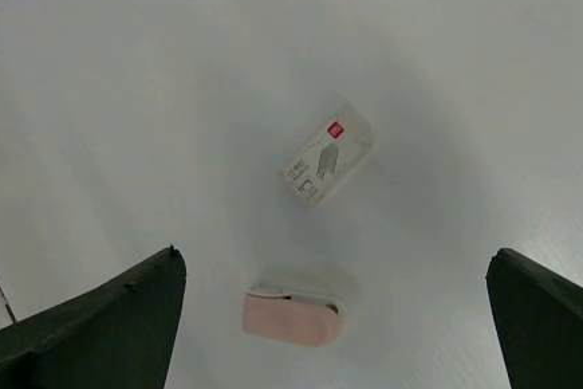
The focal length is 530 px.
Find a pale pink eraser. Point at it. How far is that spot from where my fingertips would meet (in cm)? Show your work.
Where the fingertips would meet: at (336, 259), depth ≈ 14.9 cm
Pale pink eraser: at (284, 319), depth ≈ 30.9 cm
Forward = object depth − fingertip depth = 30.9 − 14.9 = 16.0 cm
Right of the fingertips ≈ -3.3 cm
Down from the fingertips ≈ 5.9 cm
Straight-line distance = √(forward² + right² + down²) = √(16.0² + (-3.3)² + 5.9²) = 17.4 cm
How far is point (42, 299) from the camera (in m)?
0.384
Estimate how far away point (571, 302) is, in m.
0.101
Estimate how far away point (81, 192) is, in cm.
38.4
